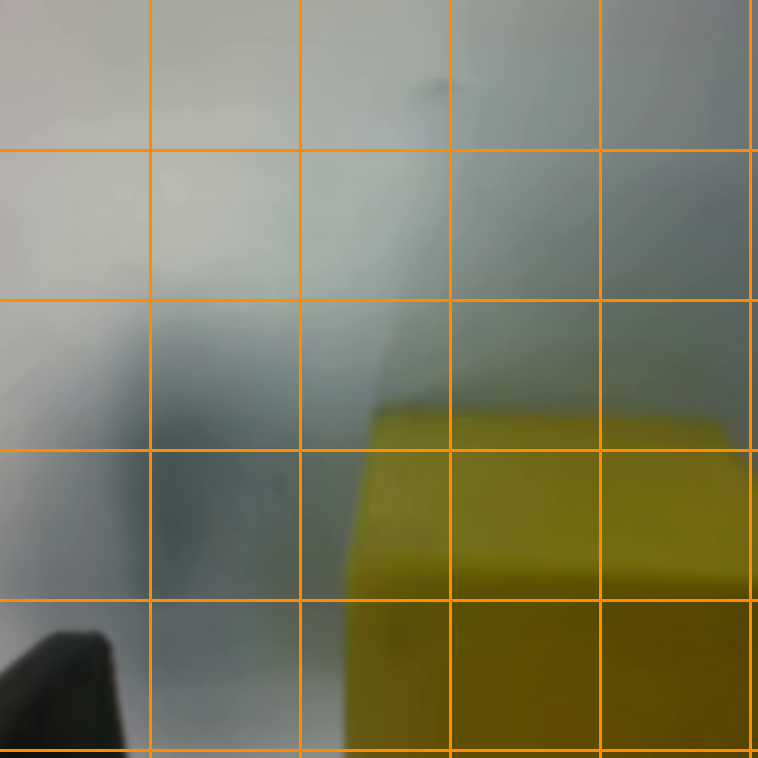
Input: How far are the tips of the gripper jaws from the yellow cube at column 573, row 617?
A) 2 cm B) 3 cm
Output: B) 3 cm
